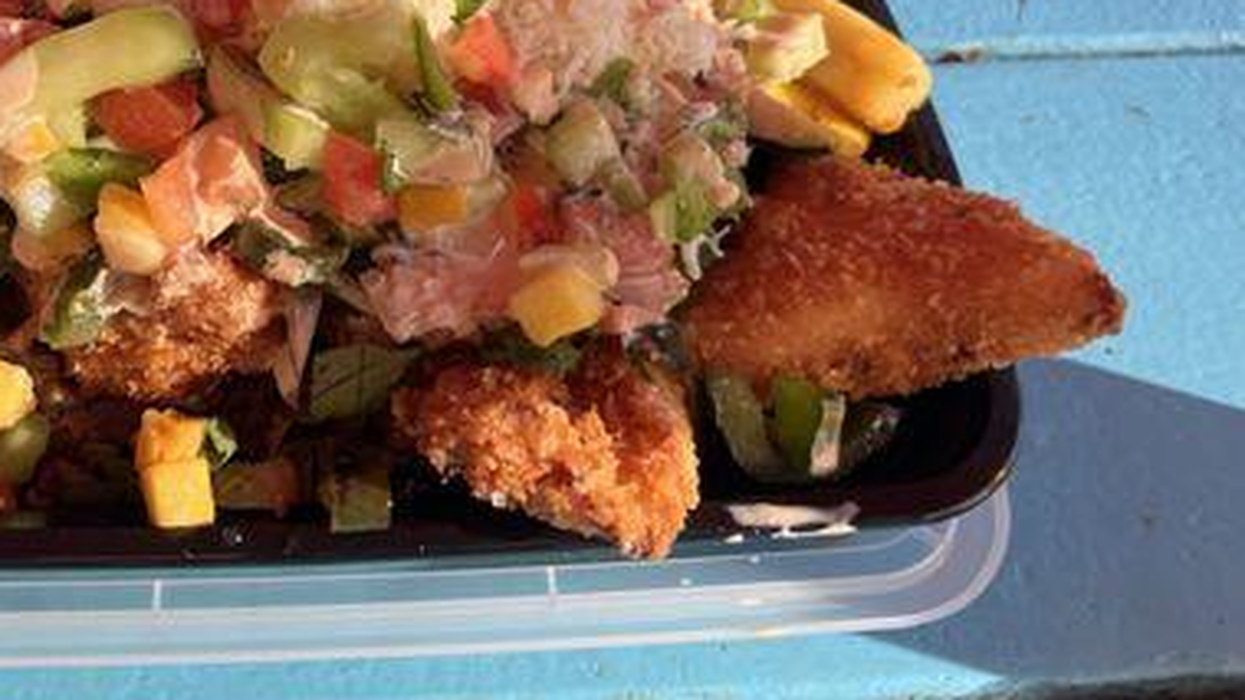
Q1. the depth at the diced cucumber near <73, 73> (cm)? A rough figure will do. Digits only.
A1. 41

Q2. distance from camera to the black plastic tray (cm)? A rough figure will do. Digits only.
A2. 40

Q3. Tell me the distance from the viewpoint to the clear plastic lid. Use cm. A rough figure will do. Digits only.
A3. 42

Q4. From this vantage point, how far off is the breaded fish fillet near <891, 284> (cm)? A rough figure will do. Digits only.
A4. 41

Q5. How far is the point at <119, 494> from me, looking through this camera (cm)? A rough figure will do. Digits only.
A5. 42

Q6. Estimate how far from the lens the point at <707, 350> is. Use cm. A rough figure will do. Digits only.
A6. 42

